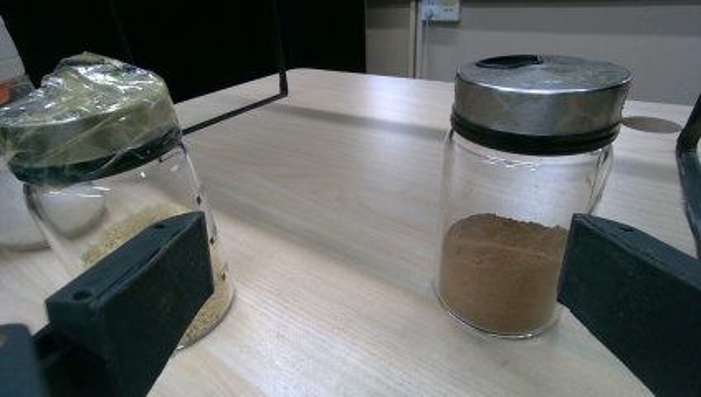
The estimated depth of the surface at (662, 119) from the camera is 36.4 cm.
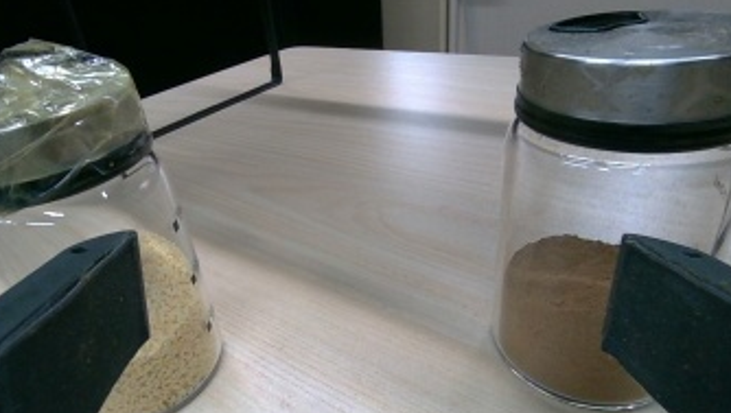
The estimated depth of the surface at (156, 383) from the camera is 15.1 cm.
